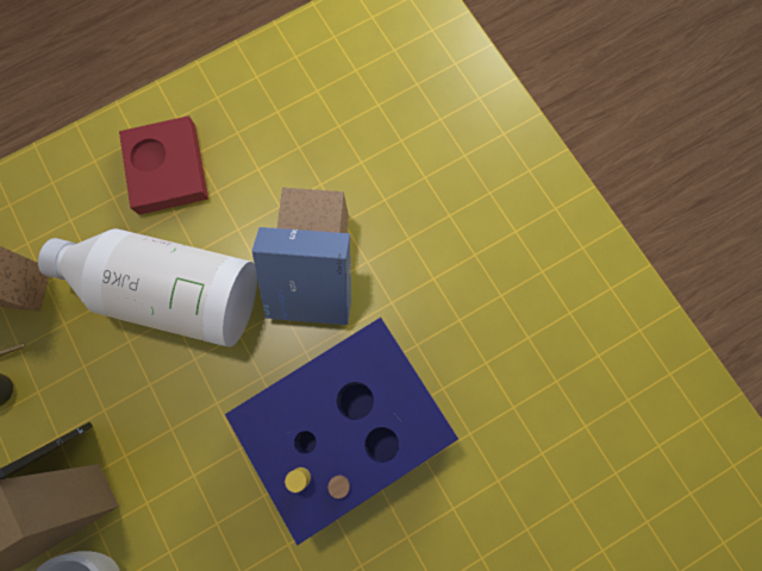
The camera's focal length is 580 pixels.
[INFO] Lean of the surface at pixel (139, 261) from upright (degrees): 75
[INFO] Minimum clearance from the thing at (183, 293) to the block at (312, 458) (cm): 4.4
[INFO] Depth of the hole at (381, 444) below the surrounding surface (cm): 2.9
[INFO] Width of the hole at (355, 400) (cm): 2.6
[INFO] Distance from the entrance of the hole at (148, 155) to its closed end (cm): 0.6
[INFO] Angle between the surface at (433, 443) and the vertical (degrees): 90
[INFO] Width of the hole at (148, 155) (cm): 3.0
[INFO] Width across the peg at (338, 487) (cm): 1.4
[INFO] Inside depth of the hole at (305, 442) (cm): 2.8
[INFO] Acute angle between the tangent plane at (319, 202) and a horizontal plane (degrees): 0
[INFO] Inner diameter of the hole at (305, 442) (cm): 1.6
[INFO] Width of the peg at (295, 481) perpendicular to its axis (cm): 1.3
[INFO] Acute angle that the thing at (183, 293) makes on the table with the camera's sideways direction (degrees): 14
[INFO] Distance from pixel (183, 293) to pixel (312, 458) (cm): 14.6
